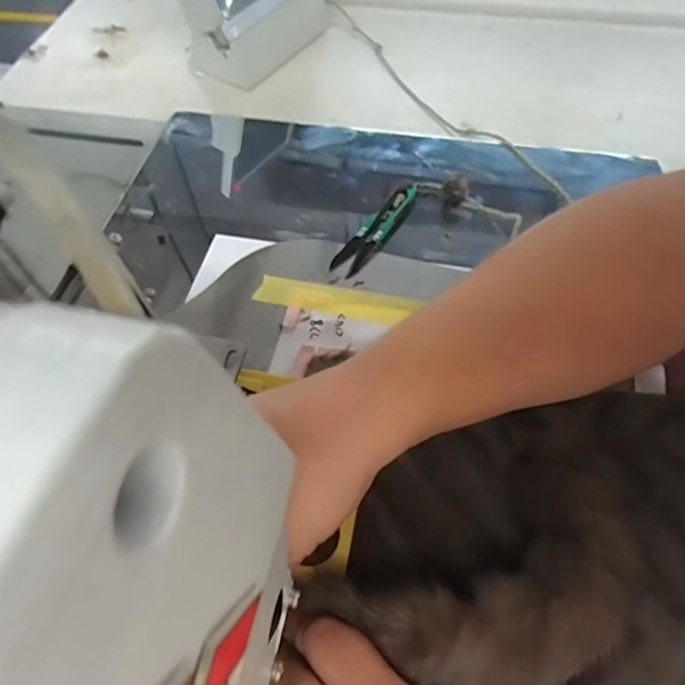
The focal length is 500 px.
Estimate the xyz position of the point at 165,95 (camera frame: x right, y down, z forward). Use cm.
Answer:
(-19.3, -27.1, 54.5)

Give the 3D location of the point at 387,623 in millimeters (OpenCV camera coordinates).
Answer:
(19, 120, 212)

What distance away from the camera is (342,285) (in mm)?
378

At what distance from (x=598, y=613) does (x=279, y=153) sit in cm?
42.7

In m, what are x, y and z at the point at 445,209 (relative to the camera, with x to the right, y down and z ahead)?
(0.086, -0.111, 0.416)

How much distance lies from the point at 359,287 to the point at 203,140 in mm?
237

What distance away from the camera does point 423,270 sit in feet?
1.265

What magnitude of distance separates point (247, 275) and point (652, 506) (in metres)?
0.304

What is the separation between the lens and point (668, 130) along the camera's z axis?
0.487 metres

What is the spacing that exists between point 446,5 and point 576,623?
0.667 meters

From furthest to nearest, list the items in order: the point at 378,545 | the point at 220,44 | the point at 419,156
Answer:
the point at 220,44
the point at 419,156
the point at 378,545

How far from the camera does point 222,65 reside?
536mm

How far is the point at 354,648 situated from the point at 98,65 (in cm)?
65.5

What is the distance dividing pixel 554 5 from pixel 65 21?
1.953ft

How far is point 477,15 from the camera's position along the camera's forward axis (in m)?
0.606

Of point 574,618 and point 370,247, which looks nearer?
point 574,618

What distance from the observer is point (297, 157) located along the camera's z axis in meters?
0.471

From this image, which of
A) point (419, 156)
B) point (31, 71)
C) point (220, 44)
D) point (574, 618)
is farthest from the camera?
point (31, 71)

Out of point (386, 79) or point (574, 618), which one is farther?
point (386, 79)

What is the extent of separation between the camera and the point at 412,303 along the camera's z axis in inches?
14.37

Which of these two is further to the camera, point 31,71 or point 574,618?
point 31,71

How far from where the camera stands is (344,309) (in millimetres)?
365

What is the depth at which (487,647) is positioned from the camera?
201 millimetres
